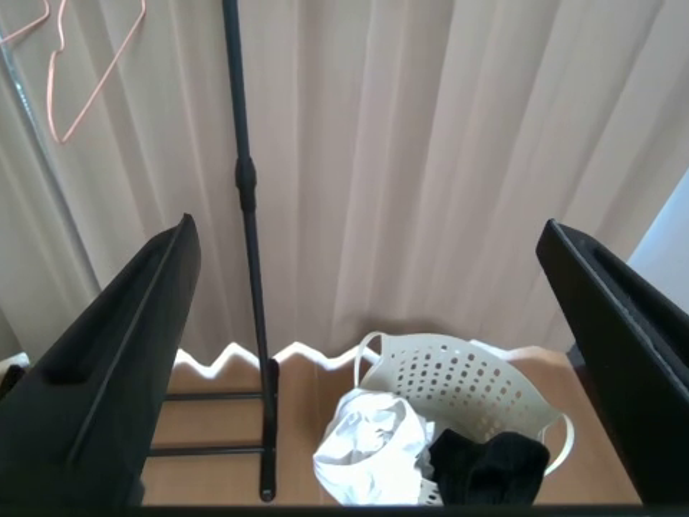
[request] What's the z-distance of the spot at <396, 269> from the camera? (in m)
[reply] 1.253
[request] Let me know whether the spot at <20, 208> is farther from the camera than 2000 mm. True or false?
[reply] false
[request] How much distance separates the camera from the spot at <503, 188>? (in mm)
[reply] 1095
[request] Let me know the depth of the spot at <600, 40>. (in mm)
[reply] 869
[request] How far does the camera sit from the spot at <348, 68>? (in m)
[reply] 0.864
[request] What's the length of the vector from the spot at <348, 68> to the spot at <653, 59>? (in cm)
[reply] 58.9
